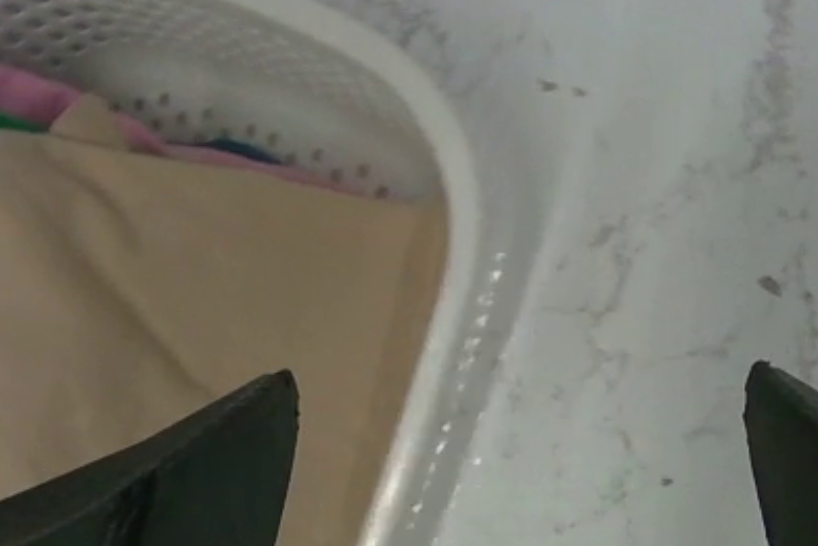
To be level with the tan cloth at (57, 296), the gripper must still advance 7.4 centimeters.
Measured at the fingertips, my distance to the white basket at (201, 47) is 25.1 centimeters.
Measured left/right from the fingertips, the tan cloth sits 14.0 centimeters to the left.
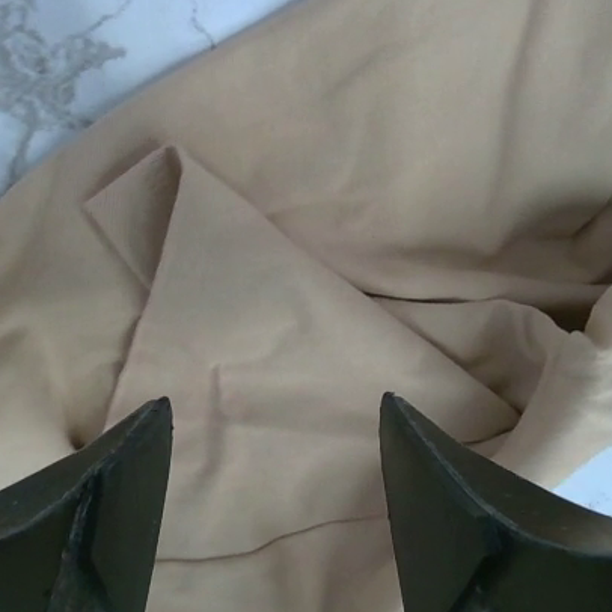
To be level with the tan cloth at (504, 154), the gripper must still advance 9.0 centimeters.
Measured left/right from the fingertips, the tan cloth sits 7.6 centimeters to the right.
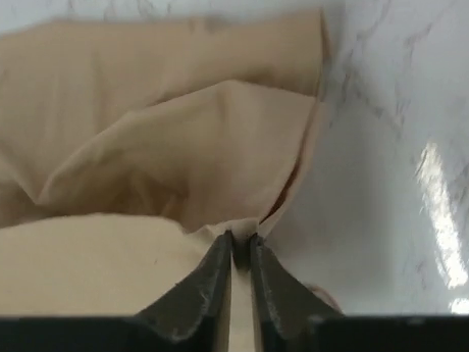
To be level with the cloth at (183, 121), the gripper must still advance 10.4 centimeters.
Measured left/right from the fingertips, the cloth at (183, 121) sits 3.5 centimeters to the left.
